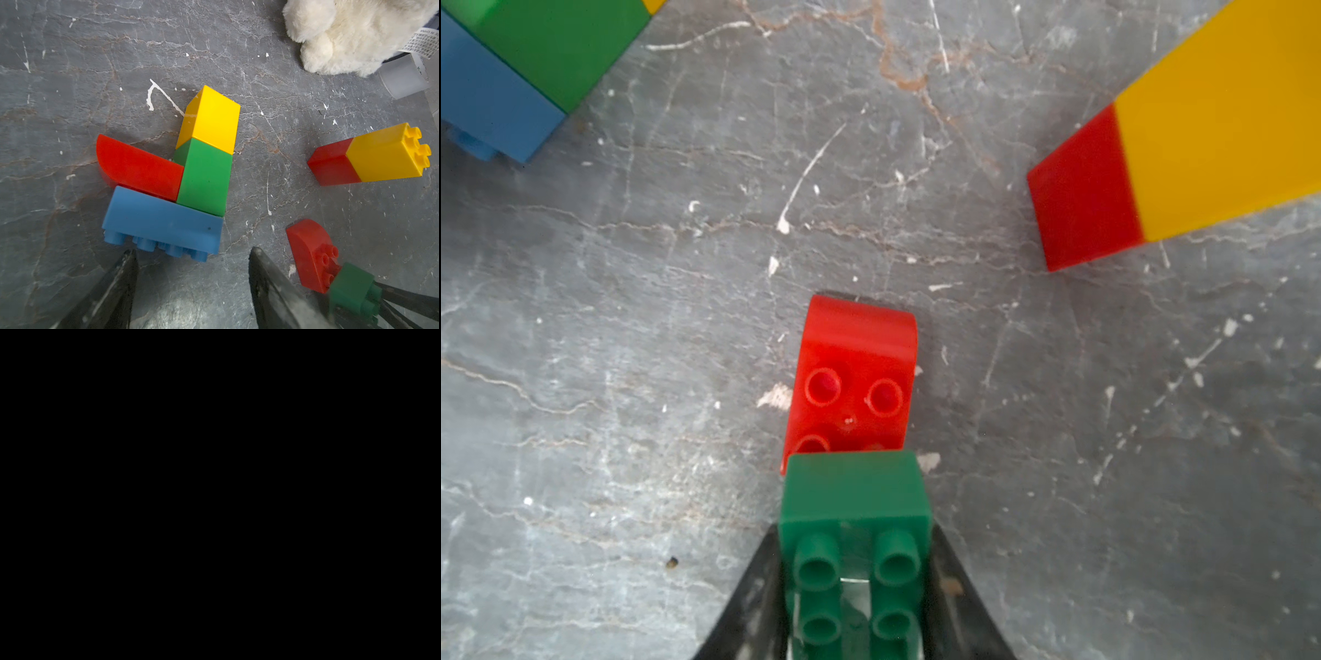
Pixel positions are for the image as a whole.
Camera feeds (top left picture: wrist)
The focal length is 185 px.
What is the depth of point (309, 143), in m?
0.219
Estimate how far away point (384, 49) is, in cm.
21.6
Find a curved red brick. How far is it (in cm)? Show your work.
Position in the image: (138, 167)
Endpoints: (96, 157), (179, 188)
Apparent size = sqrt((179 - 96)^2 + (188 - 157)^2) = 89 px
Actual size: about 4.4 cm
Depth = focal length * actual size / apparent size = 185 * 4.4 / 89 = 9.1 cm
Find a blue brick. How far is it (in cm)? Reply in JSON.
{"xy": [161, 220], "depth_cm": 9.5}
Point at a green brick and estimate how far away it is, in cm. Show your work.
Position in the image: (203, 176)
Endpoints: (195, 209), (204, 143)
Apparent size = sqrt((204 - 195)^2 + (209 - 143)^2) = 67 px
Actual size: about 3.9 cm
Depth = focal length * actual size / apparent size = 185 * 3.9 / 67 = 10.8 cm
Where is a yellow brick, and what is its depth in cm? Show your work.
Position in the image: (210, 120)
Endpoints: (206, 143), (214, 90)
Apparent size = sqrt((214 - 206)^2 + (143 - 90)^2) = 54 px
Actual size: about 3.7 cm
Depth = focal length * actual size / apparent size = 185 * 3.7 / 54 = 12.7 cm
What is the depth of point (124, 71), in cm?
13.8
